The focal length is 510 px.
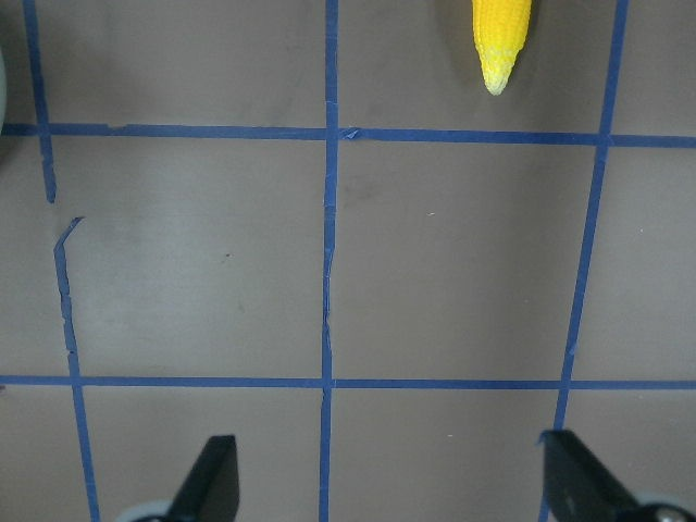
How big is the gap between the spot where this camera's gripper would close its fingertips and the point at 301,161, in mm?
319

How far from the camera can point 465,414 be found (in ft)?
1.68

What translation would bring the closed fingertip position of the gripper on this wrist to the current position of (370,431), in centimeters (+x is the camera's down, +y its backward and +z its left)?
(11.4, -35.3, -0.9)

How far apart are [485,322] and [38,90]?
0.44 metres

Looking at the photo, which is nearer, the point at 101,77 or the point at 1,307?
the point at 101,77

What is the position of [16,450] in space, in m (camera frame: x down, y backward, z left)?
(0.191, -0.510, 0.338)

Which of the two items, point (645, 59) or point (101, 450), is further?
point (101, 450)

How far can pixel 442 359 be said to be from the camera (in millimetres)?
494

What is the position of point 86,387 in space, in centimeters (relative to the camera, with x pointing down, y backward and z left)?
(12.2, -49.3, 25.8)

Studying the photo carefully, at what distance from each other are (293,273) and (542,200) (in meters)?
0.23

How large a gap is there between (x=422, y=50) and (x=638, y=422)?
1.403ft

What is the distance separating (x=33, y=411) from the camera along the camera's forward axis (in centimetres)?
49.8

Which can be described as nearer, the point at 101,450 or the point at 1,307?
the point at 1,307

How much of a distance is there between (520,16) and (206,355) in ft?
1.30

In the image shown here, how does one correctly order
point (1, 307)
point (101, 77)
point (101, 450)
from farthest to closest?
point (101, 450) → point (1, 307) → point (101, 77)

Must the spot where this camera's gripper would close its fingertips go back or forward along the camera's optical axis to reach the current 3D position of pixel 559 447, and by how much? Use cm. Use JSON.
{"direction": "back", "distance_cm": 2.6}

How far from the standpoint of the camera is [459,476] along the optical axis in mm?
531

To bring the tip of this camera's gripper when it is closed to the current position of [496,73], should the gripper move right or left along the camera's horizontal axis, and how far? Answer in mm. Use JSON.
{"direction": "right", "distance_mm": 102}

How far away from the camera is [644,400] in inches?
20.15

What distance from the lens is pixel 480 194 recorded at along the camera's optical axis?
0.45m

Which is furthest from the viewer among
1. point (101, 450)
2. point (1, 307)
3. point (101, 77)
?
point (101, 450)

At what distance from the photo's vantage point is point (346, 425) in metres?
0.51

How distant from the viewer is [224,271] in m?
0.47

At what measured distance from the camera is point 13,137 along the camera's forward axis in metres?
0.43

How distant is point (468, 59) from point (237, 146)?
20.7cm

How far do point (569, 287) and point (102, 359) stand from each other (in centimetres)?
45.0

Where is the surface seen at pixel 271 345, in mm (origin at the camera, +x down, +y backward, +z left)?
(79, -486, 75)
